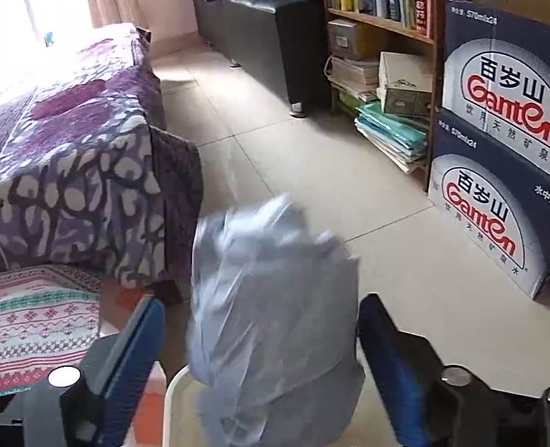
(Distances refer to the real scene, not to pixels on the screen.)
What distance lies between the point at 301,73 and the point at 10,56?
2.129 meters

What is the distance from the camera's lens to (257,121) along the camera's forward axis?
1266 mm

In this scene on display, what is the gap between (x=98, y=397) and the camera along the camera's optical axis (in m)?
0.073

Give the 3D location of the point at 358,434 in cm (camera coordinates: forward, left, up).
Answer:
(42.9, -10.9, -27.3)

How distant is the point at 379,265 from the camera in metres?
0.734

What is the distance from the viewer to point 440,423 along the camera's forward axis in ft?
0.229

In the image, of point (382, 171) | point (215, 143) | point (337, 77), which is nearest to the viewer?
point (382, 171)

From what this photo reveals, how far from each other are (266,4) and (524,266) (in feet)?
3.304

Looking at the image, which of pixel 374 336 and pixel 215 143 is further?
pixel 215 143

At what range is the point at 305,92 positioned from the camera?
117.3cm

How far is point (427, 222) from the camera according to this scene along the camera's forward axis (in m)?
0.802

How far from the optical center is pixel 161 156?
0.553m

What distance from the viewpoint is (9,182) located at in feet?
1.533

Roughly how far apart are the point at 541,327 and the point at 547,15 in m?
0.531

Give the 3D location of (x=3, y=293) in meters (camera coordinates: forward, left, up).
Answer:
(0.411, 0.364, -0.099)

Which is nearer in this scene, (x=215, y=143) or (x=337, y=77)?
(x=337, y=77)

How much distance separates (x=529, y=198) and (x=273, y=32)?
0.855 meters

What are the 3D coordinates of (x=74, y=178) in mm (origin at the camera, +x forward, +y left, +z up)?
(484, 284, 62)

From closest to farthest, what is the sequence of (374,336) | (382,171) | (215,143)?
1. (374,336)
2. (382,171)
3. (215,143)

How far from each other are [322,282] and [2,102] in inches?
43.68

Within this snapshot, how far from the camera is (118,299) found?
52.7cm

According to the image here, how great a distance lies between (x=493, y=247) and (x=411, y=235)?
0.183 m

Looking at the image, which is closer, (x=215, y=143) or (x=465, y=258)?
(x=465, y=258)
